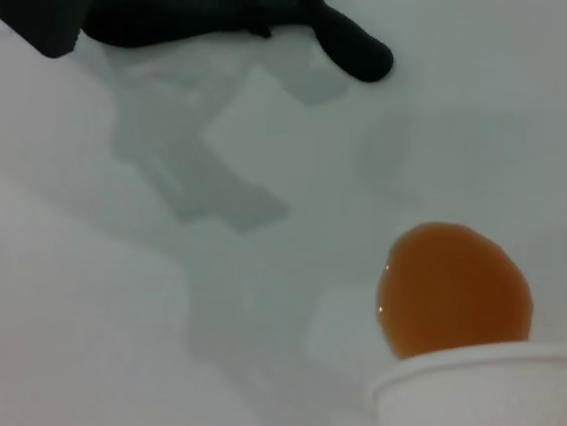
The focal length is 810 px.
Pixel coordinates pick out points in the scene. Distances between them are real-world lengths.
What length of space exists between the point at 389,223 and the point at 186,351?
3.03 inches

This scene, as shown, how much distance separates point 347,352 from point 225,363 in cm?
3.7

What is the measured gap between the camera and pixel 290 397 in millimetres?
240

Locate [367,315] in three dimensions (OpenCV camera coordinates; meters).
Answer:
(0.026, 0.032, 0.250)

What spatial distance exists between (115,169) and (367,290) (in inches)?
4.07

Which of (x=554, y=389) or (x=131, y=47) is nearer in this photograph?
(x=554, y=389)

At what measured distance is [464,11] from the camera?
0.311 meters

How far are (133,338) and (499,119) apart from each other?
0.475ft

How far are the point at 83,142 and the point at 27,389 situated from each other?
93 mm

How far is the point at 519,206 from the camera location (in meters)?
0.263

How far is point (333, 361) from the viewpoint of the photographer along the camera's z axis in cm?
24.4

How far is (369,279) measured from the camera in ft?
0.842

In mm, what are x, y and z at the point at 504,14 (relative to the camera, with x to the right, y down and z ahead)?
(85, -77, 308)

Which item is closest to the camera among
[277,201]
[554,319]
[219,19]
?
[554,319]

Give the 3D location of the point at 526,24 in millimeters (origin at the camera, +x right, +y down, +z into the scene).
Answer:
(92, -72, 304)

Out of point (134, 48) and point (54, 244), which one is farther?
point (134, 48)

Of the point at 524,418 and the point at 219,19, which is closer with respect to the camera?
the point at 524,418

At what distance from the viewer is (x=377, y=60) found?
300 mm

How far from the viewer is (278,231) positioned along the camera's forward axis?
271mm

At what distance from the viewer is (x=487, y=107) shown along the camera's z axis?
286mm

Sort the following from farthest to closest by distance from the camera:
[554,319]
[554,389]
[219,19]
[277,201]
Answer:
[219,19], [277,201], [554,319], [554,389]

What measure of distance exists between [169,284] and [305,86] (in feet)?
0.299

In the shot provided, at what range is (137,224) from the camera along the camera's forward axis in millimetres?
281
